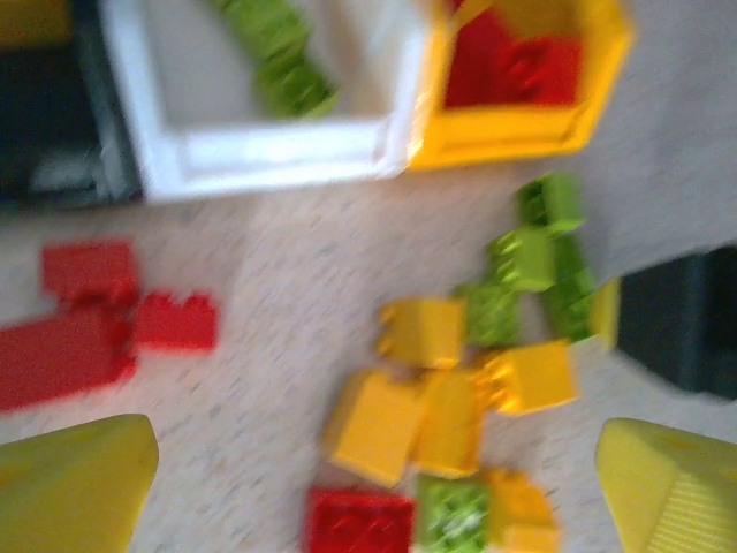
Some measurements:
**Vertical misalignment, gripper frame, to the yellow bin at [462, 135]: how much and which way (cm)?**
3.3 up

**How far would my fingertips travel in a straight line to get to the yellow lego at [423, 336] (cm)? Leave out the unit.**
12.6

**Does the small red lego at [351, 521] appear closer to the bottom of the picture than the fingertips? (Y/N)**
Y

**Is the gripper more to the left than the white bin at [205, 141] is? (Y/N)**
N

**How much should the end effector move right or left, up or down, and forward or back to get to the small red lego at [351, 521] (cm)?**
1.0 left, then 11.1 down, then 5.7 forward

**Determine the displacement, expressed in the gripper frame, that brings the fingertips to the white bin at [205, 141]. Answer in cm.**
7.0 left, then 3.9 up, then 11.9 forward

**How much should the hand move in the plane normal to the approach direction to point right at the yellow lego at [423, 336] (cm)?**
2.3 right, then 5.2 down

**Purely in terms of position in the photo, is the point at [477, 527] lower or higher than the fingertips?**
lower

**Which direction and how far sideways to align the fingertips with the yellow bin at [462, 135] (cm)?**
4.4 right

